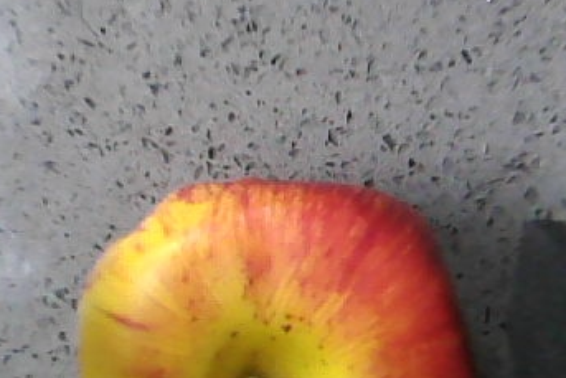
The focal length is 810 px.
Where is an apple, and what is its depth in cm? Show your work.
Location: (276, 349)
Opposite edges: (80, 336), (464, 336)
Size in pixels = 464 - 80 = 384 px
Real size ≈ 5.5 cm
Distance = focal length · real size / size in pixels = 810 · 5.5 / 384 = 11.6 cm
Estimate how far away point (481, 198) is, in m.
0.171
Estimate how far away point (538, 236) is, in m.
0.105
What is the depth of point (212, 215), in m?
0.120
